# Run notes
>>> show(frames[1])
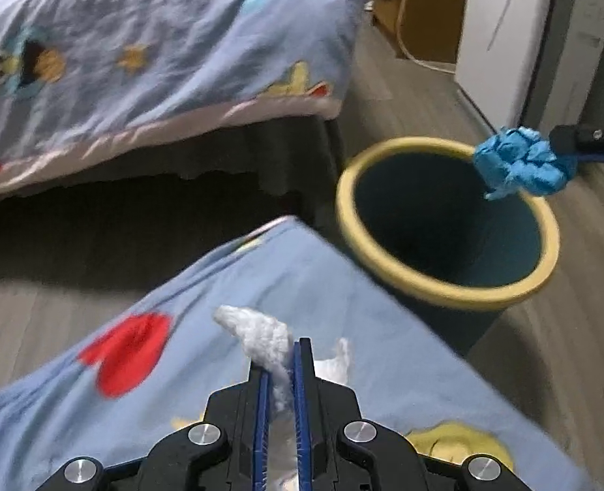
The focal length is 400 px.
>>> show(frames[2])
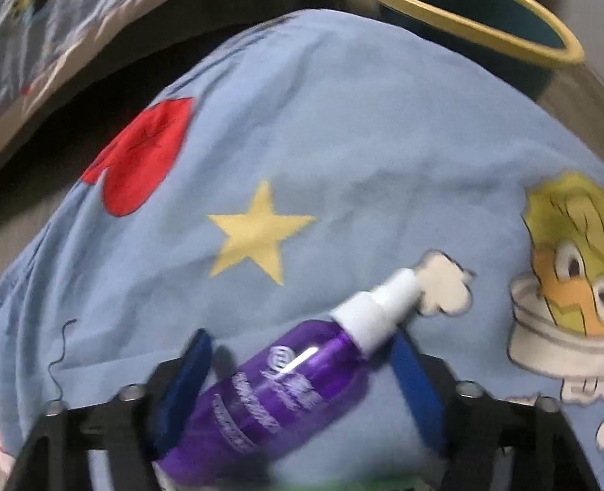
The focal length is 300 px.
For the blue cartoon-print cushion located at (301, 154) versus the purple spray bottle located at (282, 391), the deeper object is the blue cartoon-print cushion.
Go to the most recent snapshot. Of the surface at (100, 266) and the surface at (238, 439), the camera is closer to the surface at (238, 439).
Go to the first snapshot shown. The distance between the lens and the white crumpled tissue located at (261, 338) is 12 cm.
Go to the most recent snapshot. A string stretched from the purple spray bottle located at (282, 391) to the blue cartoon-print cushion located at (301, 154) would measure 12 cm.
